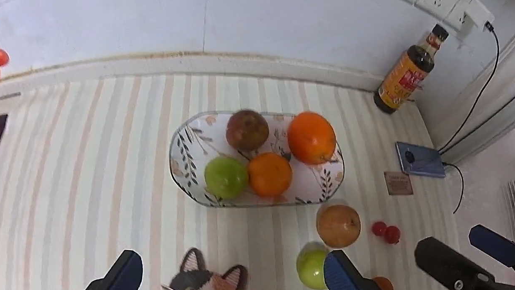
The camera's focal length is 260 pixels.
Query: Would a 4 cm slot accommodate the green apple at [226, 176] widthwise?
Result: no
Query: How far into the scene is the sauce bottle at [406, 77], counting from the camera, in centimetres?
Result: Its depth is about 39.3 cm.
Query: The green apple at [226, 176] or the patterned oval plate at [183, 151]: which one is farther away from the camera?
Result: The patterned oval plate is further away.
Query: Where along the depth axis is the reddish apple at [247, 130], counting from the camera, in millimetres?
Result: That's 359 mm.
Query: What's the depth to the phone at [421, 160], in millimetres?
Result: 454 mm.
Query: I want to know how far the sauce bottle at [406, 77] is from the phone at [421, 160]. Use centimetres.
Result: Estimated: 18.5 cm.
